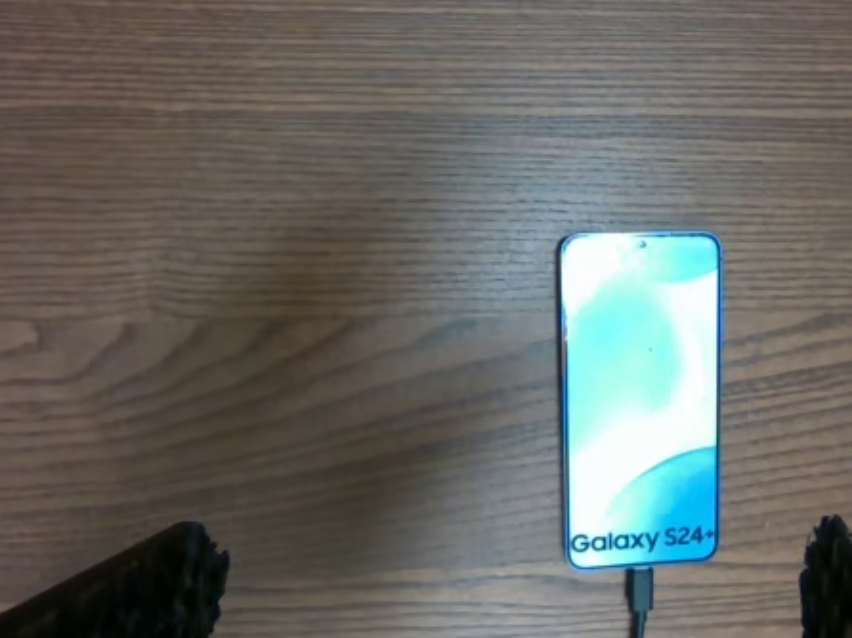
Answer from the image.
| fingertip-to-phone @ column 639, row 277 lateral offset | right by 2.2in |
| tool tip to the phone along axis | 7.8in |
